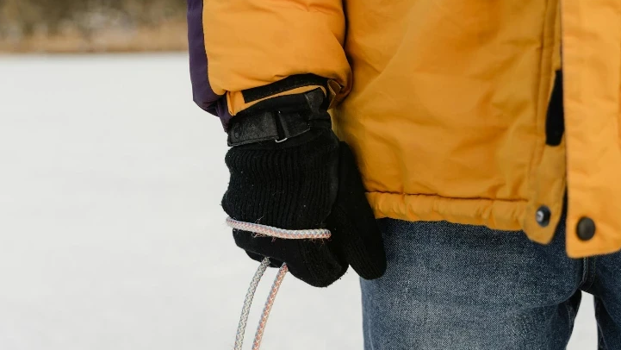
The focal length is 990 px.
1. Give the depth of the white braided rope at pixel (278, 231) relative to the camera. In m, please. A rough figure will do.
About 0.92 m.
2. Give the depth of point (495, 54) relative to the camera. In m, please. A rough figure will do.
About 0.86 m.
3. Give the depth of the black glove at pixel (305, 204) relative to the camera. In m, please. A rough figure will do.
About 0.92 m.
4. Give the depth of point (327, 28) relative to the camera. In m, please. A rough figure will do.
About 0.93 m.
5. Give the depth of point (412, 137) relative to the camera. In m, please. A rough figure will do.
About 0.89 m.
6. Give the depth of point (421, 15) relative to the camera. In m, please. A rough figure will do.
About 0.88 m.
